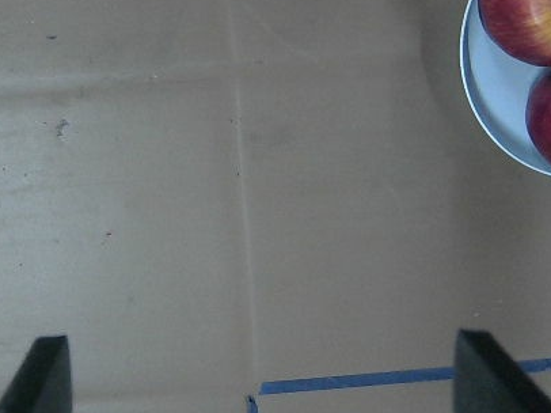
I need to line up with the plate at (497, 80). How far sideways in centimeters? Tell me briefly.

It's 17.6cm right.

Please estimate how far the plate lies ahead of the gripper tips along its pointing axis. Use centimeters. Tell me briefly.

It's 26.9cm.

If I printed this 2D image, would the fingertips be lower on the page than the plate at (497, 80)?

Yes.

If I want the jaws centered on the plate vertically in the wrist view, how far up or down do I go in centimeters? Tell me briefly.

The plate is 5.9cm up.

